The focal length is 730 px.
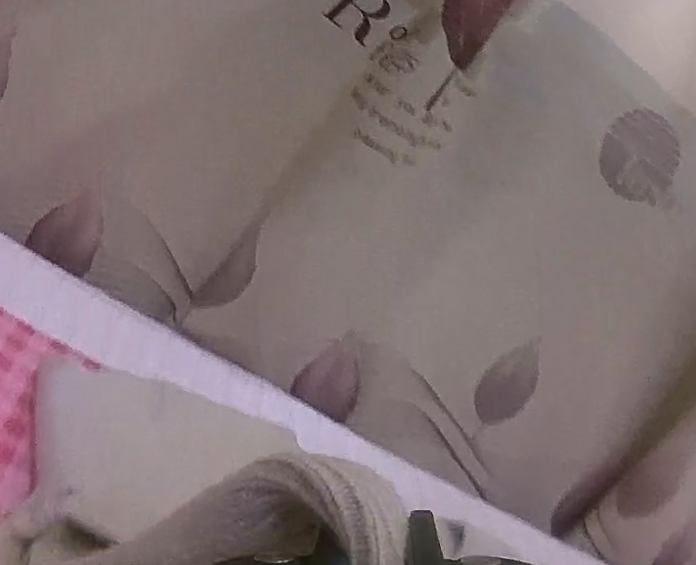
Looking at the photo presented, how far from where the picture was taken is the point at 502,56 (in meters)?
0.528

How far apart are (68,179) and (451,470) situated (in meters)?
0.417

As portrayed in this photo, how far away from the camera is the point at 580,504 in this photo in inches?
26.21

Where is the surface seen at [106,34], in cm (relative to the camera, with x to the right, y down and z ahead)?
(-18.1, -18.8, 50.3)

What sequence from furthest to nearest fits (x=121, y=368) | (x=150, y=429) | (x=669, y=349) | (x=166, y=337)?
(x=669, y=349) > (x=166, y=337) > (x=121, y=368) > (x=150, y=429)

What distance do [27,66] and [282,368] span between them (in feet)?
1.042

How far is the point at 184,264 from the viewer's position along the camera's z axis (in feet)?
1.844

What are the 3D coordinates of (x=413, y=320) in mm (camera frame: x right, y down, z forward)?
(53, 31, 596)

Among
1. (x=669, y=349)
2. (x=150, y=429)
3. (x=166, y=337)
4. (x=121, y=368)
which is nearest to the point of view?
(x=150, y=429)

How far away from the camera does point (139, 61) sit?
51.3 cm

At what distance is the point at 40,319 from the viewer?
1.518 ft

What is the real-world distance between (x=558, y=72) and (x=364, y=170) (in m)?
0.174

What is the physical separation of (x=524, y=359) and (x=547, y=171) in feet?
0.542

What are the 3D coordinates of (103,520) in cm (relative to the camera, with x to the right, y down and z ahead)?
(-10.8, 10.1, 29.3)

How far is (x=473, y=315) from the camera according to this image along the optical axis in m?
0.599

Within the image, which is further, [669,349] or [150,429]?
[669,349]

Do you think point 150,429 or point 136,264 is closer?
point 150,429

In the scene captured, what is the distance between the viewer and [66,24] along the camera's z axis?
497mm

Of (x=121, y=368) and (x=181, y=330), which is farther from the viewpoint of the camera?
(x=181, y=330)

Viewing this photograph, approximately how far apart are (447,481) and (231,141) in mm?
345

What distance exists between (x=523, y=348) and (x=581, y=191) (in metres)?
0.144

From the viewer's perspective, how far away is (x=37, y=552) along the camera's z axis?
269 millimetres

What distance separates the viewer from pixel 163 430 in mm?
411
